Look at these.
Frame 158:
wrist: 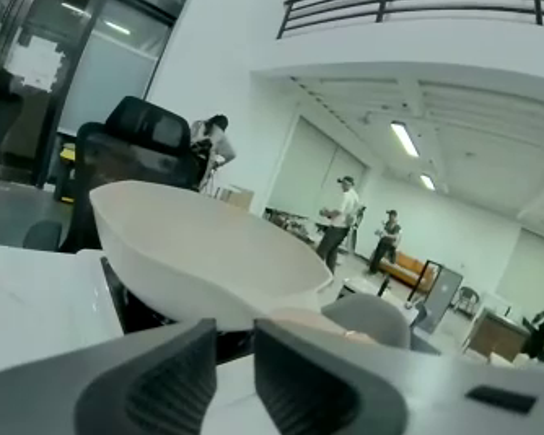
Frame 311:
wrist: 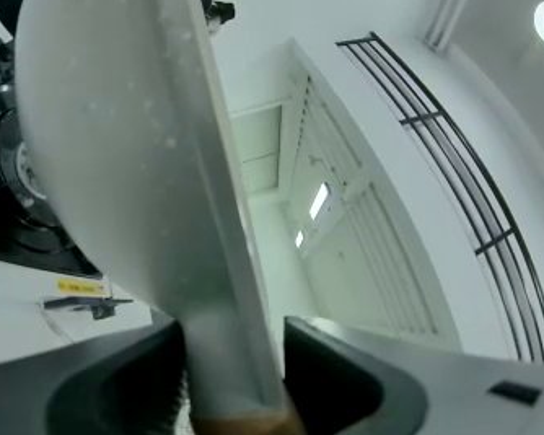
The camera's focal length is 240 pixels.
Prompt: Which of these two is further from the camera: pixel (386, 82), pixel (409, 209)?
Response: Pixel (386, 82).

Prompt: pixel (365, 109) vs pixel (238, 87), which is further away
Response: Pixel (238, 87).

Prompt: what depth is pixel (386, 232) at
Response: 8.9 feet.

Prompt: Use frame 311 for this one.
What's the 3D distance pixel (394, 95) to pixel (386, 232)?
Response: 5.2 feet.

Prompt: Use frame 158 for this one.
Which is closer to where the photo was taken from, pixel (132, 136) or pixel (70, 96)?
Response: Pixel (132, 136).

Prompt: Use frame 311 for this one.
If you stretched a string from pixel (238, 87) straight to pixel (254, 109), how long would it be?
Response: 1.7 feet.

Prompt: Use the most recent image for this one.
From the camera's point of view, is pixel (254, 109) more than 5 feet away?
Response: Yes.

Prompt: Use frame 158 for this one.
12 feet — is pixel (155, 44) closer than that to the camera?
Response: Yes.

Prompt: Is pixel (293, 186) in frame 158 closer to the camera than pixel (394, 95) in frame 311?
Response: No.

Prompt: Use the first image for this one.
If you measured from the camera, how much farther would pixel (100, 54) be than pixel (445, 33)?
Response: 1.7 feet.

